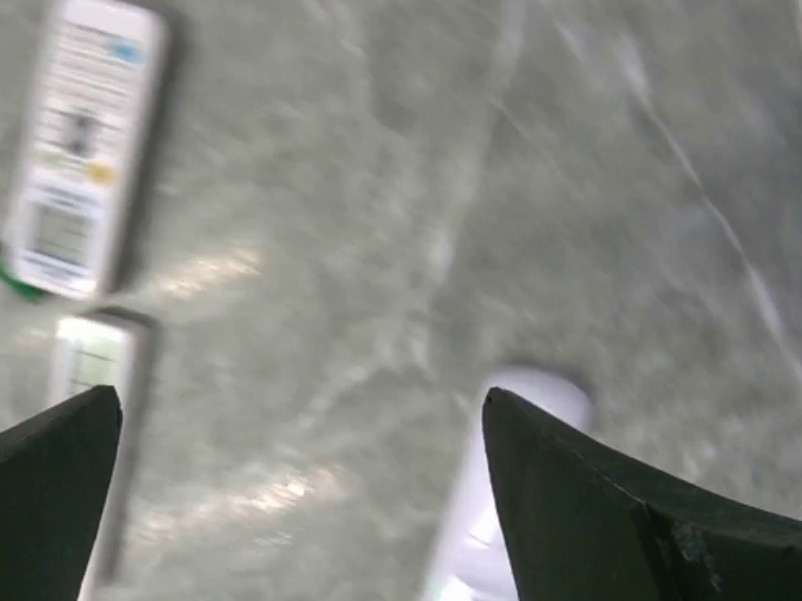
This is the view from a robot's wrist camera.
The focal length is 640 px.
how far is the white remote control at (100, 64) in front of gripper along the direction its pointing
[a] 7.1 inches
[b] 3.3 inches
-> a
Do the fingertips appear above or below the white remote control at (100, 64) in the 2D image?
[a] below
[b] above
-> a
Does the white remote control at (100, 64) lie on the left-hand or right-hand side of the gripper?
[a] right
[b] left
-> b
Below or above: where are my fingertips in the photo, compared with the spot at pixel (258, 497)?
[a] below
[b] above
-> b
